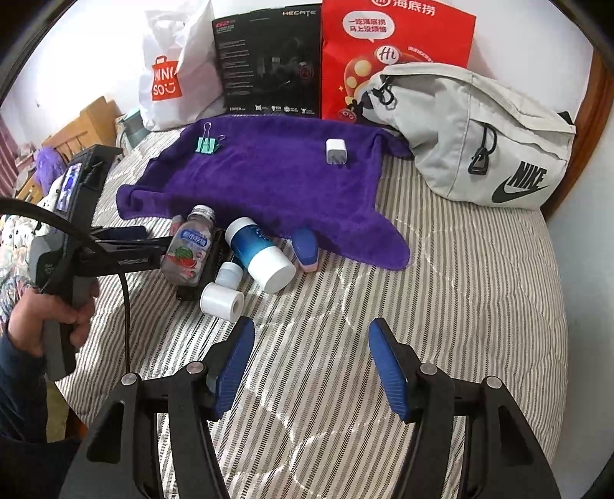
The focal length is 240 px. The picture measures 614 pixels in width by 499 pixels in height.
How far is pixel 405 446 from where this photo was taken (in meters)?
0.142

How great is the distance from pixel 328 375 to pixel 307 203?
0.187 m

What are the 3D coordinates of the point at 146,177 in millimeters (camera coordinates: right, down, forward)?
(-249, -126, 276)

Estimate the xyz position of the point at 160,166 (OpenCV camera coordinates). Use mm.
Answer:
(-238, -149, 295)

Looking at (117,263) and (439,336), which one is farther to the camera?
(439,336)

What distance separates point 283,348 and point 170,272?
12.5 cm

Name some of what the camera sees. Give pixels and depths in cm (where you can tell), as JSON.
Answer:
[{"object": "small white bottle", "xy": [229, 274], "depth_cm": 20.8}, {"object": "purple towel", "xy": [268, 180], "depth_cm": 29.4}, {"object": "white charger", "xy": [336, 151], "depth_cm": 29.1}, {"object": "black box", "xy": [268, 60], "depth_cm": 30.3}, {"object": "white tape roll", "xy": [223, 299], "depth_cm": 18.8}, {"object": "red bag", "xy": [395, 50]}]

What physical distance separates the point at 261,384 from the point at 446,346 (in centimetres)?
17.2

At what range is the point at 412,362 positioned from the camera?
0.076 meters

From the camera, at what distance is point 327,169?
0.303 meters

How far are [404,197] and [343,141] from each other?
11.6 cm

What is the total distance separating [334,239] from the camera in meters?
0.225

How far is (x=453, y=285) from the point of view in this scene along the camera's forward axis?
0.219 metres

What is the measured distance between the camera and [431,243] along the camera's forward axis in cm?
24.6

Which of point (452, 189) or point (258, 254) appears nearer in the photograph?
point (258, 254)

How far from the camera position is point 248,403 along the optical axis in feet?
0.546

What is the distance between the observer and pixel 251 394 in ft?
0.561

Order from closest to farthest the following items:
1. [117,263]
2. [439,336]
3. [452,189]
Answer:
[117,263]
[439,336]
[452,189]
